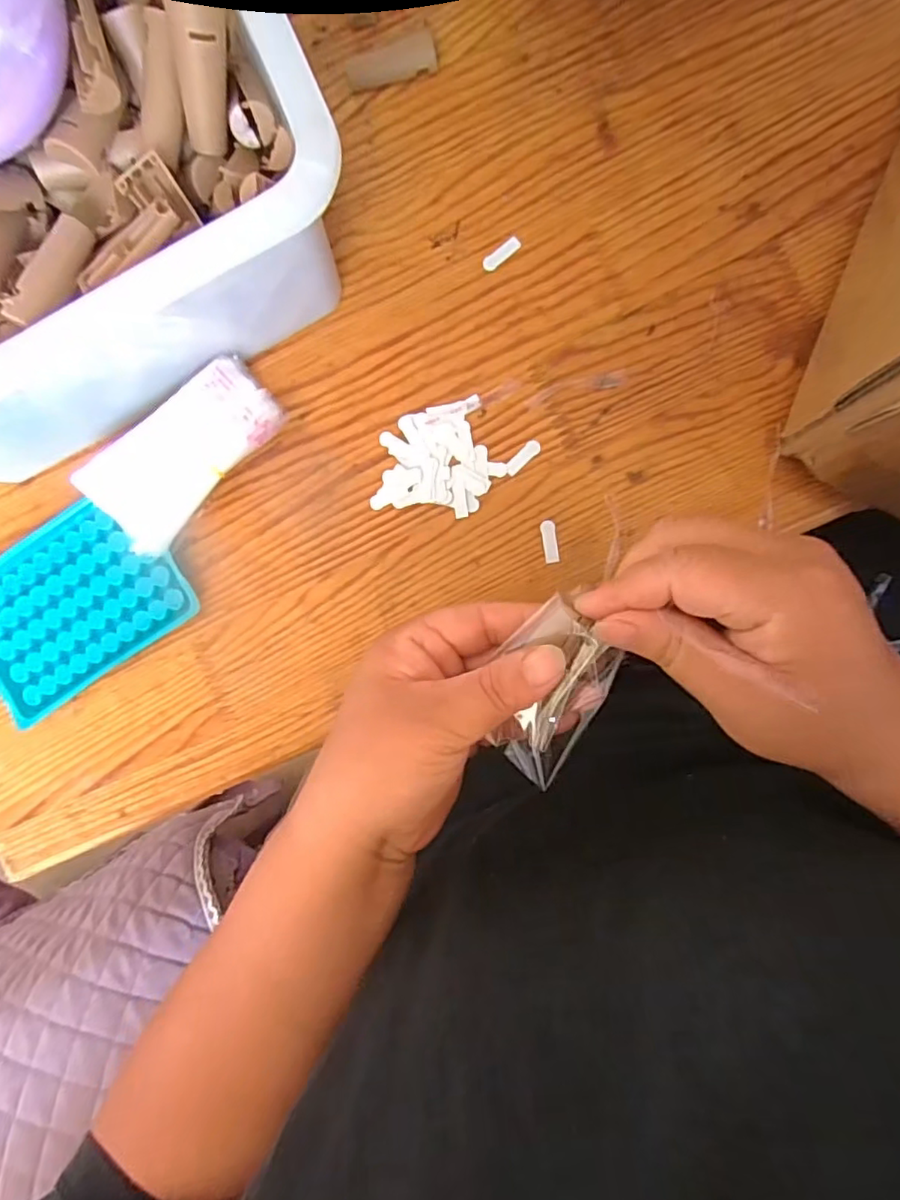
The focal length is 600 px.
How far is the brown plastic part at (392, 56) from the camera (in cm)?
32.3
